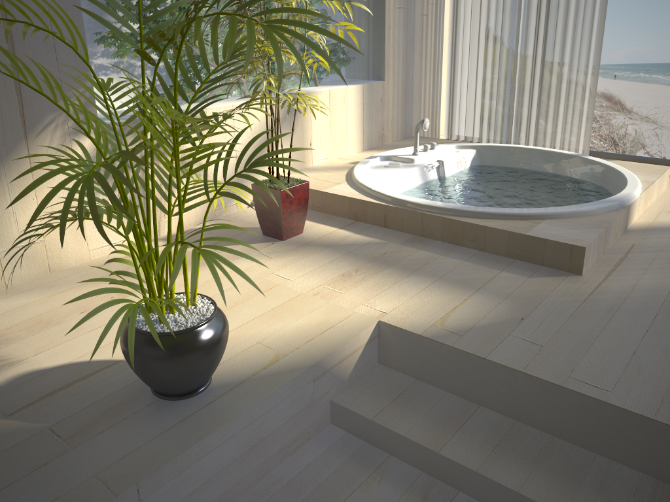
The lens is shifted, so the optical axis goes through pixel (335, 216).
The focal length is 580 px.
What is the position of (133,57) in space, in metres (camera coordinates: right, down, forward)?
(-0.93, -0.73, 2.66)

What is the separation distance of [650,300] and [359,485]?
1286 mm

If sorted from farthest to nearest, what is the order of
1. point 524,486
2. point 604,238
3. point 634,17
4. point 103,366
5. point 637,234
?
point 634,17 → point 637,234 → point 604,238 → point 103,366 → point 524,486

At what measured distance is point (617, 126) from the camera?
1315cm

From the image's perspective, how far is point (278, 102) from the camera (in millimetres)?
2698

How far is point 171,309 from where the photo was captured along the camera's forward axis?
64.4 inches

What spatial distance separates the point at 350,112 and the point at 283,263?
168cm

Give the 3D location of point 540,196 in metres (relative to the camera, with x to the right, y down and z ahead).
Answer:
(1.19, -0.12, 3.35)

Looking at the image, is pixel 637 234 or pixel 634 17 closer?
pixel 637 234

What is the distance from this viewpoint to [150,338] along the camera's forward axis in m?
1.53

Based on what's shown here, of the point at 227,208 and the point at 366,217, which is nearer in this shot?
the point at 366,217

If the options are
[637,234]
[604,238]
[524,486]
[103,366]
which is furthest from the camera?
[637,234]

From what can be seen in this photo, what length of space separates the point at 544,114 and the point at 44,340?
373 cm

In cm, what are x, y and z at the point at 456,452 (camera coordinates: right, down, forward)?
(35, 68, 165)

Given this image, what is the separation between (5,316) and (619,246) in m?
2.58

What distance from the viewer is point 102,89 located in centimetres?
144

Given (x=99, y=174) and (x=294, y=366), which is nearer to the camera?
(x=99, y=174)

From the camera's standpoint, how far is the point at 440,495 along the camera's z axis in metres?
1.63

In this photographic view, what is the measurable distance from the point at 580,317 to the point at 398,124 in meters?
2.62

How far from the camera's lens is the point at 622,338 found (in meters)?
1.90

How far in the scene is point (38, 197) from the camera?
7.88 feet

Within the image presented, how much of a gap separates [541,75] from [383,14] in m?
1.27

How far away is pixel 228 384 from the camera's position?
170 cm
